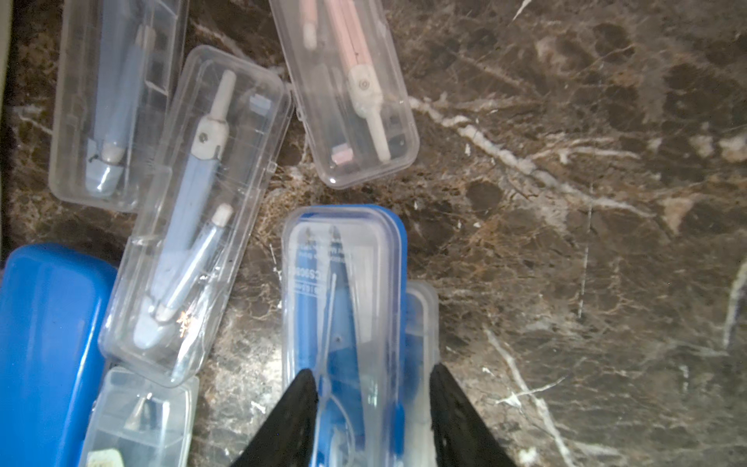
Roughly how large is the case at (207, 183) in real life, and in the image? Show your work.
Real span ~ 14.5 cm
Endpoints: (145, 376), (247, 61)
Apparent span = sqrt((247 - 145)**2 + (376 - 61)**2) = 331 px
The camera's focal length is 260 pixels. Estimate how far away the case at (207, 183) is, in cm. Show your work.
Depth = focal length * real span / apparent span = 260 * 14.5 / 331 = 11.4 cm
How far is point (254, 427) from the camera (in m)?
0.13
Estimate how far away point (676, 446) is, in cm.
12.0
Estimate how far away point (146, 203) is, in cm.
12.0
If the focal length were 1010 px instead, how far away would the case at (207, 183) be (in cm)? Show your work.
Depth = focal length * real span / apparent span = 1010 * 14.5 / 331 = 44.2 cm
